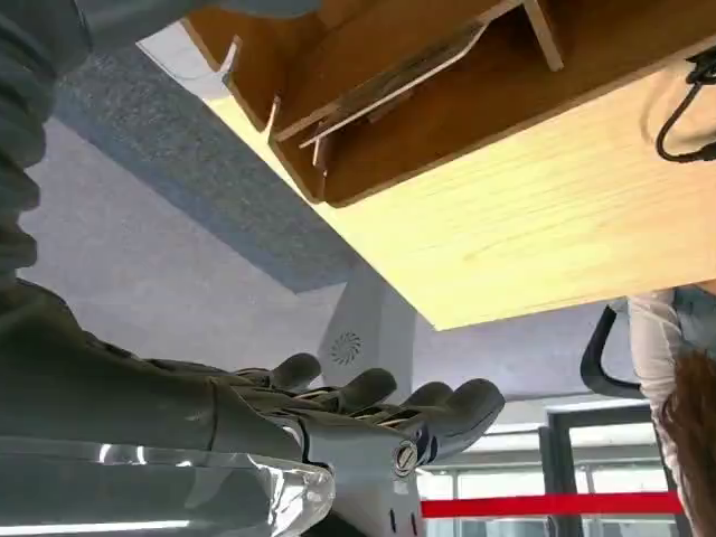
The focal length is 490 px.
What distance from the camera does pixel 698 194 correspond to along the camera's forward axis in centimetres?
38.9

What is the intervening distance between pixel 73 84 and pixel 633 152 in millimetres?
1460

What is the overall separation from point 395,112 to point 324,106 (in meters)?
0.040

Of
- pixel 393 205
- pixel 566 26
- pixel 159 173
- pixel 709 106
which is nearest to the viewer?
pixel 566 26

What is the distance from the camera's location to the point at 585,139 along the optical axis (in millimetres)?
345

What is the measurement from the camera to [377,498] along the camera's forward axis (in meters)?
1.139

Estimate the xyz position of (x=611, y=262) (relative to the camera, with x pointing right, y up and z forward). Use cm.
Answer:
(25.9, 0.6, 48.4)

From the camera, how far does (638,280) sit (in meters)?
0.509

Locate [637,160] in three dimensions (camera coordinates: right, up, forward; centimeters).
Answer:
(21.3, 8.2, 36.0)

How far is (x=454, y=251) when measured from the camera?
47.7 centimetres

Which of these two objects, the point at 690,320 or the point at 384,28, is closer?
the point at 384,28

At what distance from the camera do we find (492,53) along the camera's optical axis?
17.9 cm

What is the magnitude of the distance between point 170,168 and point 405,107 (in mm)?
1588

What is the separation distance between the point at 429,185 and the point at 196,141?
1284mm

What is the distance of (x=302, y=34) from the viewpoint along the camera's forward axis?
0.209 metres

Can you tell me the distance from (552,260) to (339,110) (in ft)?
1.225

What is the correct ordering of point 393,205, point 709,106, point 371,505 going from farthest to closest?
point 371,505 → point 393,205 → point 709,106

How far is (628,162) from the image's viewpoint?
0.363m

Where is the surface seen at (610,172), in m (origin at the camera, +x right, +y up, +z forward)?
(0.199, 0.075, 0.374)

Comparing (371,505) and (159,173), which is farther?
(159,173)

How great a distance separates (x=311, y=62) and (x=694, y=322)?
29.33 inches

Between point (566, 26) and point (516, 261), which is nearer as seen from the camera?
point (566, 26)

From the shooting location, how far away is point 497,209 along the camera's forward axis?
0.421 m
